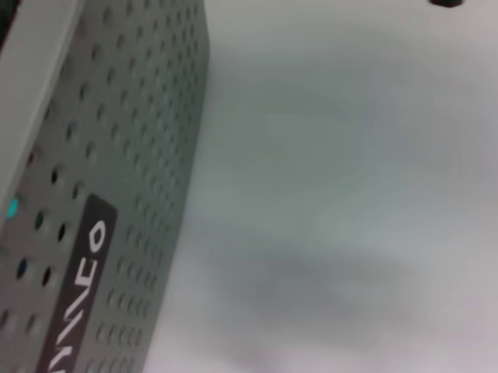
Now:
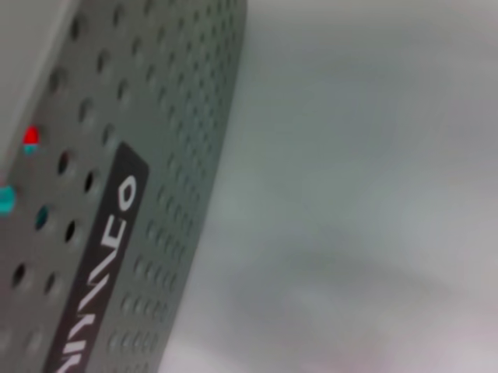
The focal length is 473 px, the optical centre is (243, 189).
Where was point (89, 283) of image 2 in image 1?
[66, 319]
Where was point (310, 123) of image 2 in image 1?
[272, 152]
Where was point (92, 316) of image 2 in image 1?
[70, 348]
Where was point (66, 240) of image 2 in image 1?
[43, 284]
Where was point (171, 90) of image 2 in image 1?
[136, 140]
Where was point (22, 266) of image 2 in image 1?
[6, 312]
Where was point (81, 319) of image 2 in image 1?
[59, 352]
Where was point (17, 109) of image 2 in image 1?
[0, 194]
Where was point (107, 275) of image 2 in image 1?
[82, 310]
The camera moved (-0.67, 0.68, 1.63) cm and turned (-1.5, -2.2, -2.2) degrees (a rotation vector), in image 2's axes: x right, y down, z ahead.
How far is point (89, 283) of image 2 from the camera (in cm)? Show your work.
Same point in image 1: (66, 319)
Lens distortion: small
Corrected for the turn = (66, 319) rotated by (1.5, 2.2, 2.2) degrees = (83, 298)
Disparity in y = 298 - 283 = 15 px
Pixels from centre = 298 - 189 = 109 px
Depth = (focal length × move down - pixels from centre × move ahead) / disparity = (473 × 0.68 - 109 × 1.63) / 15 = (321.64 - 177.67) / 15 = 143.97 / 15 = 9.6 cm
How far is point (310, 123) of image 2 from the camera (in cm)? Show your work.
Same point in image 1: (272, 152)
Lens distortion: small
Corrected for the turn = (272, 152) rotated by (1.5, 2.2, 2.2) degrees = (292, 141)
Disparity in x = 292 - 310 = -18 px
Pixels from centre = 292 - 243 = 49 px
Depth = (focal length × move right - pixels from centre × move ahead) / disparity = (473 × (-0.67) - 49 × 1.63) / (-18) = (-316.91 - 79.87) / (-18) = -396.78 / (-18) = 22.0 cm
